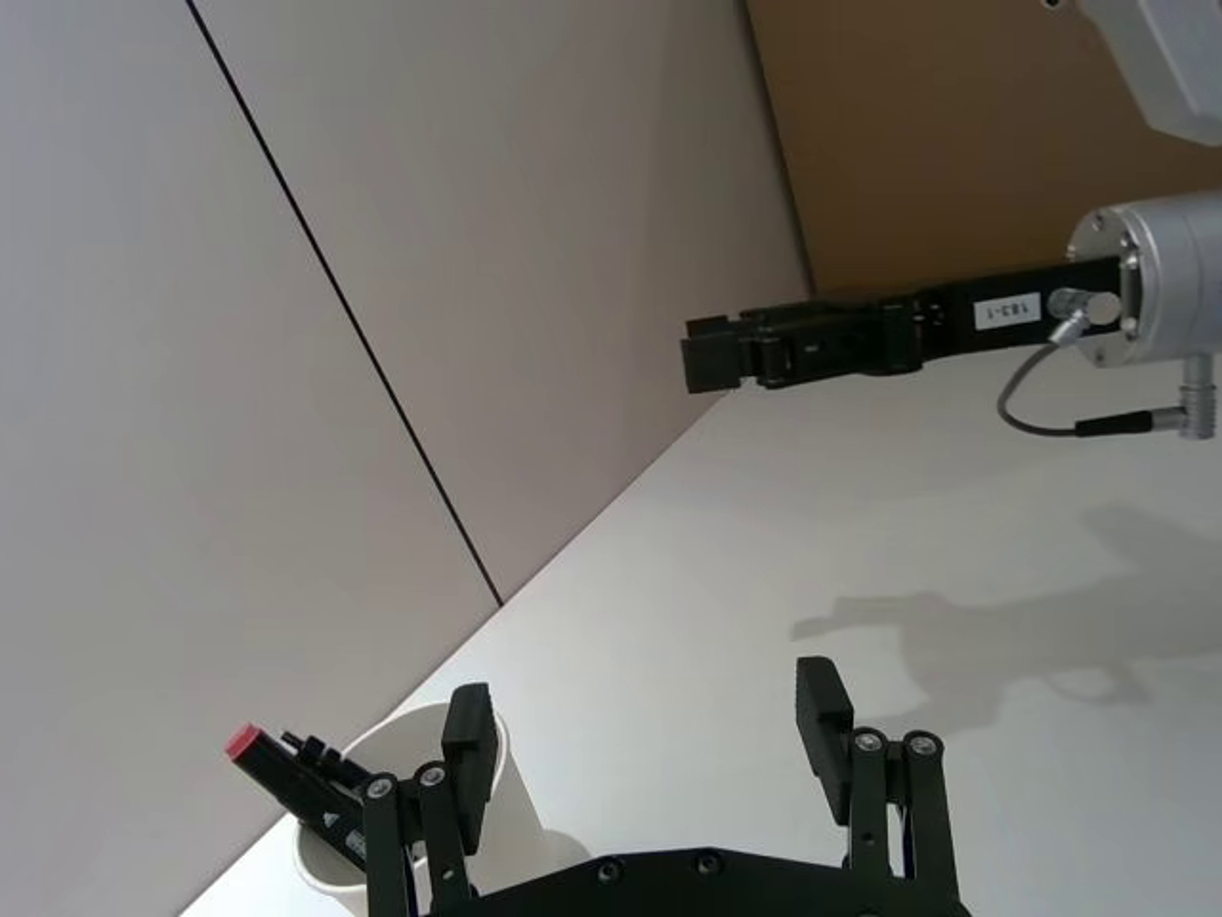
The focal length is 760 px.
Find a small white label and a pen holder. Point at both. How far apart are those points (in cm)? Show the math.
Small white label: at (1012, 310), depth ≈ 24.9 cm
Pen holder: at (396, 746), depth ≈ 32.5 cm
Gap across the image ≈ 28.7 cm
Depth gap = 32.5 − 24.9 = 7.6 cm
Total distance = √(gap across the image² + depth gap²) = √(28.7² + 7.6²) = 29.7 cm
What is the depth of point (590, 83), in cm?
64.8
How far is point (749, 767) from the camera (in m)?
0.384
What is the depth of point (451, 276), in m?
0.554
